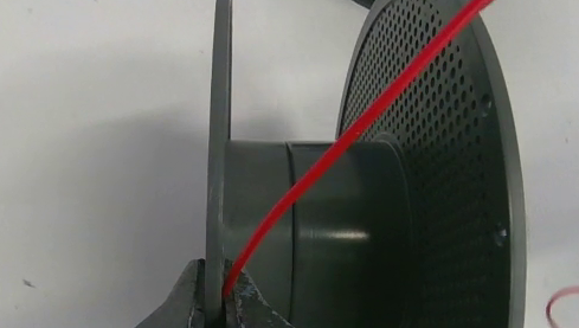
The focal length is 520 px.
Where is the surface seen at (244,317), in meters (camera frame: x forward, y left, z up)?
(0.095, 0.009, -0.029)

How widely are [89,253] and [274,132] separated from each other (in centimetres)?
13.8

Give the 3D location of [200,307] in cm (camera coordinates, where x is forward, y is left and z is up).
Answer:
(10.1, 1.8, -2.9)

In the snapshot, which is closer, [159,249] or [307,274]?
[307,274]

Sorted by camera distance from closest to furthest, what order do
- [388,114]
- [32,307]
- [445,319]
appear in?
1. [445,319]
2. [388,114]
3. [32,307]

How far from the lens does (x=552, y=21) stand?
44.4 centimetres

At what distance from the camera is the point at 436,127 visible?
0.533 feet

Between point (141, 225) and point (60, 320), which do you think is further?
point (141, 225)

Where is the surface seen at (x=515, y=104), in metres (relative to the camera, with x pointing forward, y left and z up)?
(0.404, -0.164, 0.042)

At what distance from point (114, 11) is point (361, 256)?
0.248 m

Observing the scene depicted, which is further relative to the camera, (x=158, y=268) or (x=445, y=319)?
(x=158, y=268)

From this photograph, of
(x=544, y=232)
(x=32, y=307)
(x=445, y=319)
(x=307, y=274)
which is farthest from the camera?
(x=544, y=232)

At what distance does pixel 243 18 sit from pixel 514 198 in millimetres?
270

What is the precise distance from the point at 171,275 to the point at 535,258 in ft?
0.802

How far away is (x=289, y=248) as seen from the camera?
0.559 feet

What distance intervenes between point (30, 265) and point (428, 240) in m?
0.213

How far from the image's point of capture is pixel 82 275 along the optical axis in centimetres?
27.0

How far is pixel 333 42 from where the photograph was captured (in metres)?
0.375

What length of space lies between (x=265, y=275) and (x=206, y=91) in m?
0.190

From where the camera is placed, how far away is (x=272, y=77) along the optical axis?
350 mm

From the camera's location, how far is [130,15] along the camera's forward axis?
335 mm

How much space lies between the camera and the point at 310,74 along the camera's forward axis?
360 millimetres

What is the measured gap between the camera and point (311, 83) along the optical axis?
35.8 centimetres
